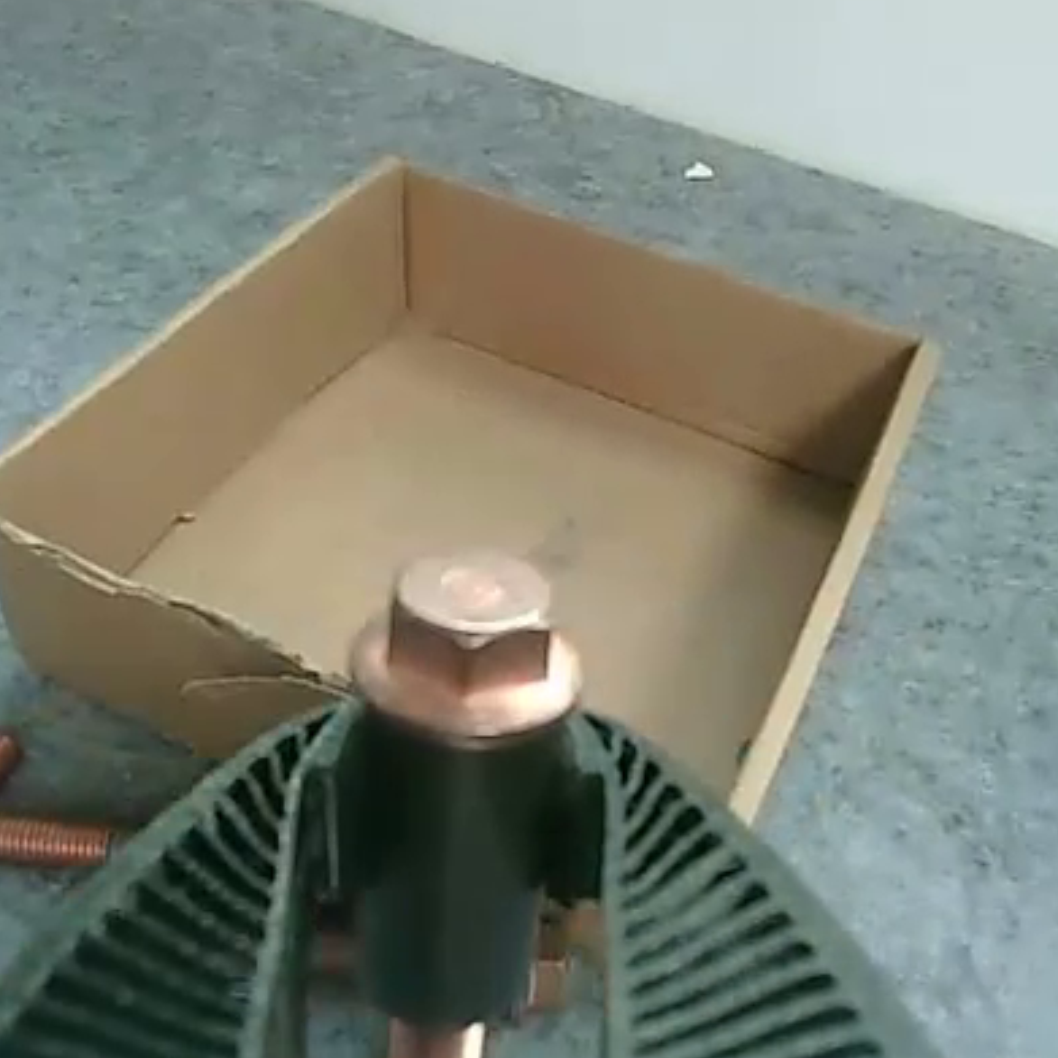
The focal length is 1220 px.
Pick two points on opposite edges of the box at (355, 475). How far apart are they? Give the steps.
Real span ≈ 15.1 cm
Endpoints: (94, 386), (826, 635)
Span in the image = √((826 - 94)² + (635 - 386)²) = 773 px
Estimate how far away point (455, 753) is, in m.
0.105
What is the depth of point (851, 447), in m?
0.323
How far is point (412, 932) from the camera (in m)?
0.115
